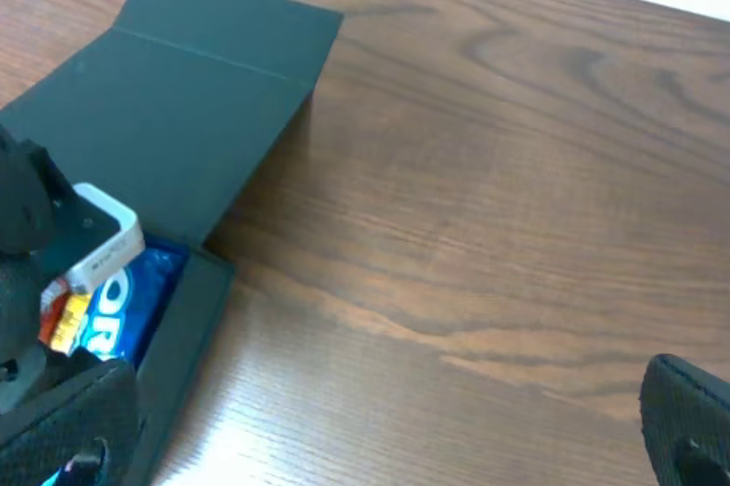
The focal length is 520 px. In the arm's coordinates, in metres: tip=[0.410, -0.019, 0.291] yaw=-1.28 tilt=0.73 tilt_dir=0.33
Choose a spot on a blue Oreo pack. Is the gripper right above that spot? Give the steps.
Blue Oreo pack: pixel (129, 297)
Going straight down, the gripper lands at: (399, 375)
Gap right in the image ≈ -0.169 m
Gap up in the image ≈ 0.046 m
Image right, in the arm's axes = (cos(yaw), sin(yaw)) = (cos(-1.28), sin(-1.28)) = (0.287, -0.958)
Image up, in the arm's axes = (-sin(yaw), cos(yaw)) = (0.958, 0.287)
Move = gap right × image right + gap up × image up = -0.169 × (0.287, -0.958) + 0.046 × (0.958, 0.287) = (-0.004, 0.175) m
Goal = tip + move = (0.410, -0.019) + (-0.004, 0.175) = (0.406, 0.156) m
Distance to move = √((-0.004)² + 0.175²) = 0.175 m
Lined up (within 0.02 m)? 0.175 ≥ 0.02, so no
